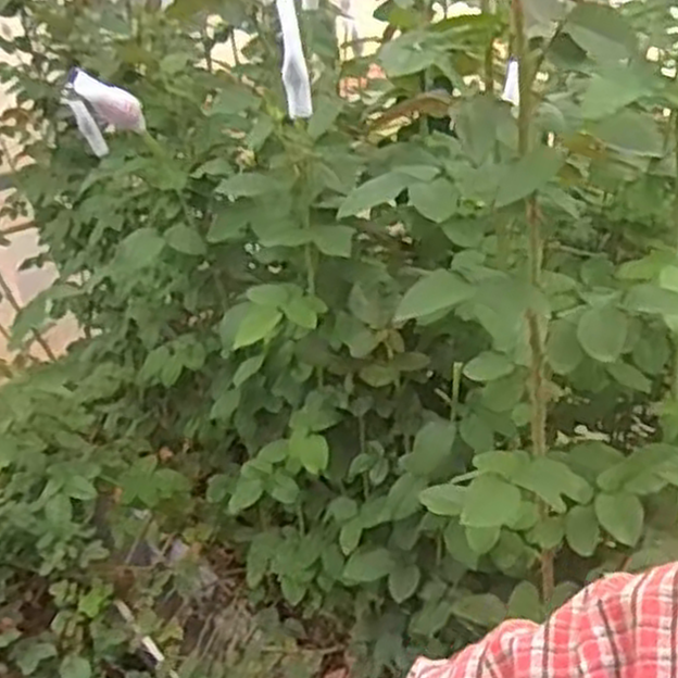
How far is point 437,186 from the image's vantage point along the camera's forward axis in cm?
67.1

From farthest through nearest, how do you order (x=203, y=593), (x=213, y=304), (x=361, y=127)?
1. (x=203, y=593)
2. (x=213, y=304)
3. (x=361, y=127)

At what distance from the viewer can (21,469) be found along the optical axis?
174.6 centimetres

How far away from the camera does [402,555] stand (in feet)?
2.91

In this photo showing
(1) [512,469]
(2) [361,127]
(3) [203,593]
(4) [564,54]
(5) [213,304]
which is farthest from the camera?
(3) [203,593]

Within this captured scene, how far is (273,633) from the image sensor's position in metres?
1.41

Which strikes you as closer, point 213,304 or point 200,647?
point 213,304

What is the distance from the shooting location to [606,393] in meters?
1.08

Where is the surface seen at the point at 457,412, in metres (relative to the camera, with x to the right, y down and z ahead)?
(0.108, 0.066, 0.778)

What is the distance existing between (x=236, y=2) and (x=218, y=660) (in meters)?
0.98

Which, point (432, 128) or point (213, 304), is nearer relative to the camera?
point (432, 128)

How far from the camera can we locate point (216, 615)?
1.51 meters

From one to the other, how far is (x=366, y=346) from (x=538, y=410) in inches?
10.81

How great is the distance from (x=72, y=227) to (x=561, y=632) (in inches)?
58.35

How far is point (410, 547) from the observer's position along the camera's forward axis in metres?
0.86

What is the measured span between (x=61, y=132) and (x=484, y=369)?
3.786 ft

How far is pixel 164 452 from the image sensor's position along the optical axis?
5.197 feet

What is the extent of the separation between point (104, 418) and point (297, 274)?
62.7 centimetres

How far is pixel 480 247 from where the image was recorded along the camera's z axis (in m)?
0.85

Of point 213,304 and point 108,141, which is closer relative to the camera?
point 213,304

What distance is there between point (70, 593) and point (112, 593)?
7.1cm

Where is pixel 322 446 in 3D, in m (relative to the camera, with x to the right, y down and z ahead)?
(-0.017, 0.114, 0.922)

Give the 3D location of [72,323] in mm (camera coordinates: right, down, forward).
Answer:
(-552, -30, 1895)
